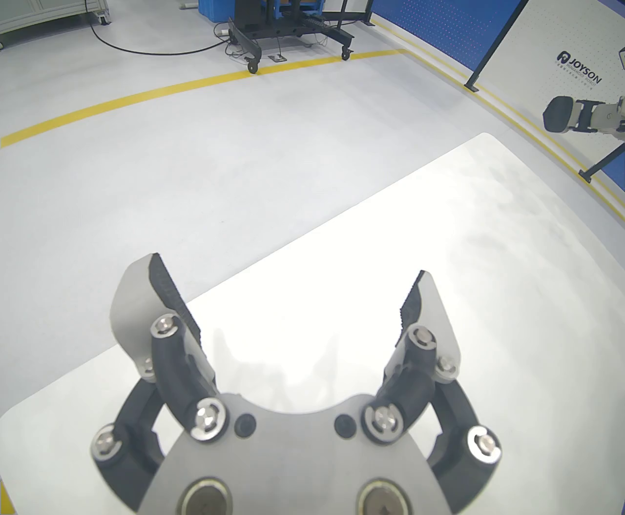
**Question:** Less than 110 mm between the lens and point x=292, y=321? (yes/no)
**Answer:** no

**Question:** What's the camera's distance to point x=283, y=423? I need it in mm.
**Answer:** 59

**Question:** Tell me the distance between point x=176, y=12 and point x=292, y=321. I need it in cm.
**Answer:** 316.0

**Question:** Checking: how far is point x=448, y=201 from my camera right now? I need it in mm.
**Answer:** 415

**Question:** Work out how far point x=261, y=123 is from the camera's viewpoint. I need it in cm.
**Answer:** 139.2

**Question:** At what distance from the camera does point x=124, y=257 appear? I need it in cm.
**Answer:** 87.0

